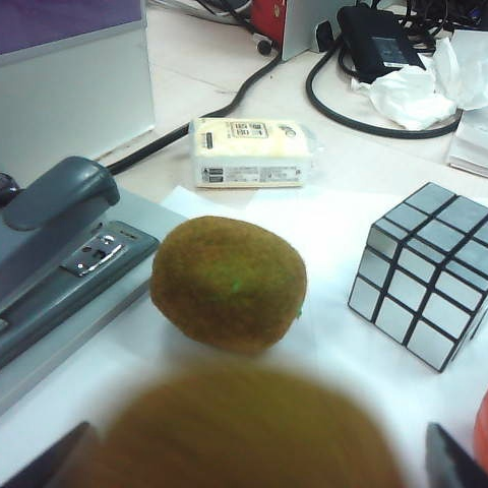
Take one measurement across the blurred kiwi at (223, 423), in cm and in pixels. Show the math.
Actual span ≈ 10.9 cm
Edge pixels: (107, 423), (376, 423)
Apparent span = 376 - 107 = 269 px
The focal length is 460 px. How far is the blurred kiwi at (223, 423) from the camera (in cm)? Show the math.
Distance = focal length * actual span / apparent span = 460 * 10.9 / 269 = 18.6 cm
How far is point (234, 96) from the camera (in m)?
0.429
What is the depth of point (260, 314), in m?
0.194
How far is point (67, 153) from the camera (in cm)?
29.6
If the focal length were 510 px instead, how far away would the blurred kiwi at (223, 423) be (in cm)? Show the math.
Distance = focal length * actual span / apparent span = 510 * 10.9 / 269 = 20.7 cm
